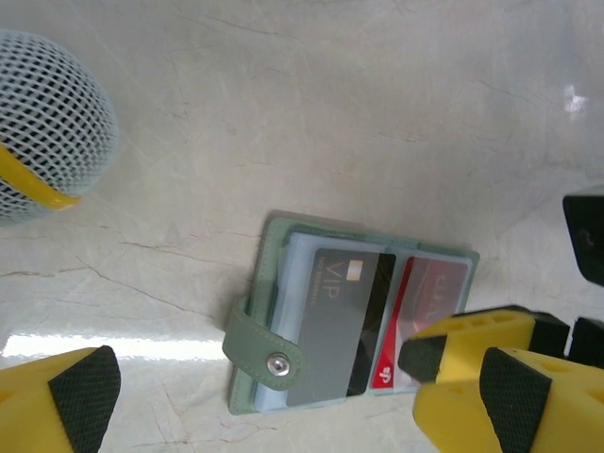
Assuming the camera doesn't move, which way should the red credit card located at column 432, row 283 be pushed sideways so it sits in the horizontal centre of the image?
a: right b: left
b

In the frame, is the red credit card located at column 432, row 283 to the right or to the left of the card holder located at column 250, row 346?
a: right b: left
a

quick one: does the dark VIP credit card located at column 349, row 287 move right or left to get to the card holder located at column 250, row 346?
a: right b: left
b

